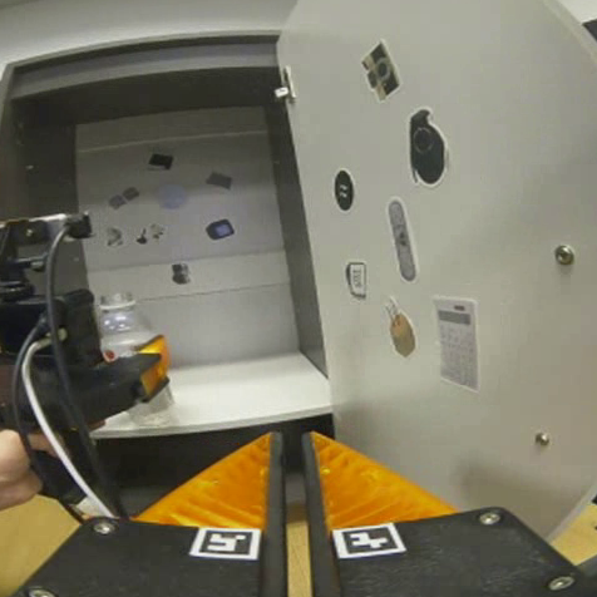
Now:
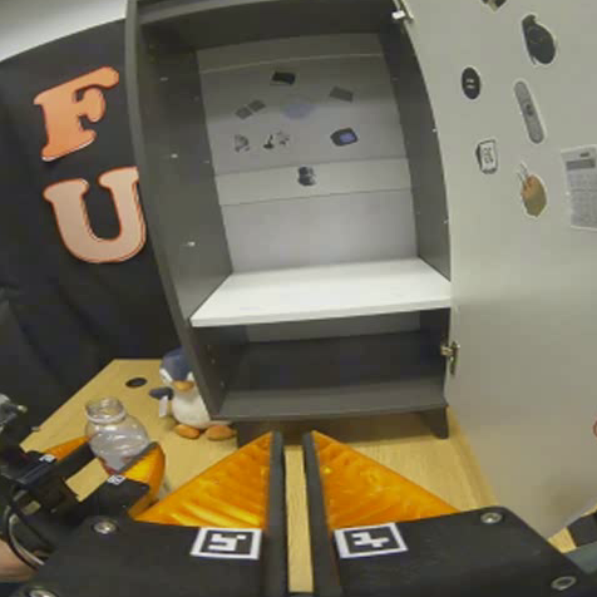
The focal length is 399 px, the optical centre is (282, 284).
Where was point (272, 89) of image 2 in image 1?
[148, 174]
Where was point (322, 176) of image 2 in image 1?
[197, 273]
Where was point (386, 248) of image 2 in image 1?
[266, 346]
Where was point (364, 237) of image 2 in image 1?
[241, 336]
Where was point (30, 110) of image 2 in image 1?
out of view
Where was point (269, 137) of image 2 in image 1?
[142, 230]
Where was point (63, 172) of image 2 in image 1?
out of view
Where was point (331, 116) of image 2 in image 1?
[208, 205]
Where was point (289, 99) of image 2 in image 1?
[164, 186]
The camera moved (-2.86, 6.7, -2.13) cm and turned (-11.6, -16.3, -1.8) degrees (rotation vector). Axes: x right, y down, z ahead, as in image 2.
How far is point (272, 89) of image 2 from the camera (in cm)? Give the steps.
Match in image 1: (148, 174)
Lens distortion: too large to triangulate
Depth by eye ≈ 78.5 cm
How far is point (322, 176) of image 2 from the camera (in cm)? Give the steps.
Match in image 1: (197, 273)
Lens distortion: too large to triangulate
Depth by eye ≈ 86.9 cm
